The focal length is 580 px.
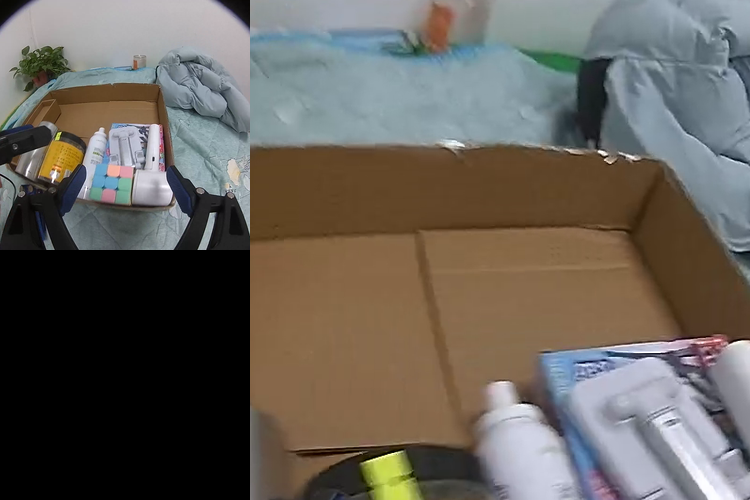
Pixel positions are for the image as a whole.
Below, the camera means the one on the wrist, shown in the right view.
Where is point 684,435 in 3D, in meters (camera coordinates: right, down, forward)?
(0.091, 0.092, 0.268)

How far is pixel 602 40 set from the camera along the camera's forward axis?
550 millimetres

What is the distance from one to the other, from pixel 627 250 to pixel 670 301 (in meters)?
0.061

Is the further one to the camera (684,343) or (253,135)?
(253,135)

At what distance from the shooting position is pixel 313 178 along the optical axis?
1.203 feet

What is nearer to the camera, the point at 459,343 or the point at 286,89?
the point at 459,343

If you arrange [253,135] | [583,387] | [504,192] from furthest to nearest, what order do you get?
[253,135], [504,192], [583,387]

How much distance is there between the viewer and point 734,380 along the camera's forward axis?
11.34 inches

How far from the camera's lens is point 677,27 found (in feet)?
1.557

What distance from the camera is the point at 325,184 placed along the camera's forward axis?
37.3 centimetres

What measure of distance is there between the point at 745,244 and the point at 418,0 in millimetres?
585

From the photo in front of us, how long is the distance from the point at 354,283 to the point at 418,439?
4.81 inches

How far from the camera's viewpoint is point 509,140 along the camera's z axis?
23.33 inches

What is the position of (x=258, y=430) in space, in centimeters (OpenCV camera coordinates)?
(-10.3, 7.2, 22.1)

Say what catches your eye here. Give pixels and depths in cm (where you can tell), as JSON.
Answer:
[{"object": "cardboard box", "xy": [360, 185], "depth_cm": 38.2}, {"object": "blue packaged gadget", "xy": [661, 435], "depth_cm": 27.0}, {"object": "glass jar", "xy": [459, 11]}]

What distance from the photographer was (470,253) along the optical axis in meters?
0.410

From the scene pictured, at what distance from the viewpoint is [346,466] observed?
0.638ft

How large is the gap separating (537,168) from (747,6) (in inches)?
10.38
